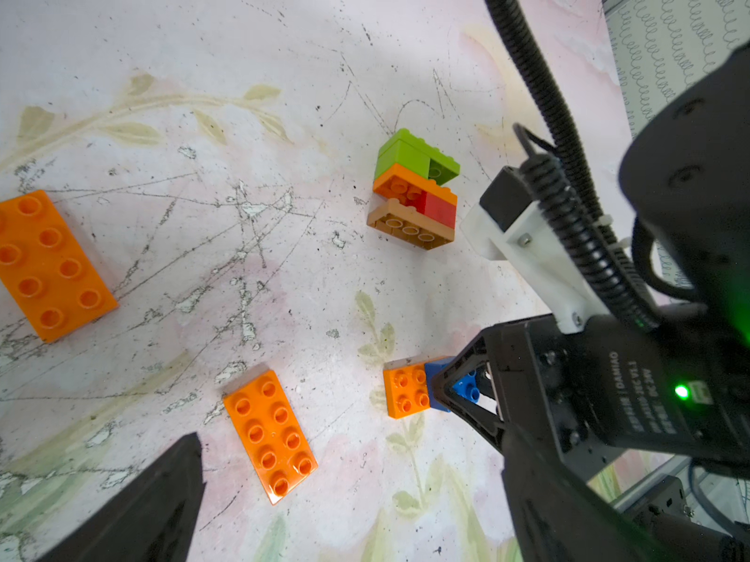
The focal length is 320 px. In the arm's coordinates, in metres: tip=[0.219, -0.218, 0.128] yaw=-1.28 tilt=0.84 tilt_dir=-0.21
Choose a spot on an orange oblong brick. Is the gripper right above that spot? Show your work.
Orange oblong brick: pixel (259, 408)
Spot straight below the gripper: (268, 405)
Gap right in the image ≈ -0.005 m
Gap up in the image ≈ 0.000 m
Image right, in the arm's axes = (cos(yaw), sin(yaw)) = (cos(-1.28), sin(-1.28)) = (0.287, -0.958)
Image up, in the arm's axes = (-sin(yaw), cos(yaw)) = (0.958, 0.287)
Move = gap right × image right + gap up × image up = -0.005 × (0.287, -0.958) + 0.000 × (0.958, 0.287) = (-0.001, 0.005) m
Goal = tip + move = (0.219, -0.218) + (-0.001, 0.005) = (0.218, -0.213) m
Distance to move = √((-0.001)² + 0.005²) = 0.005 m
Lined up (within 0.02 m)? 0.005 < 0.02, so yes
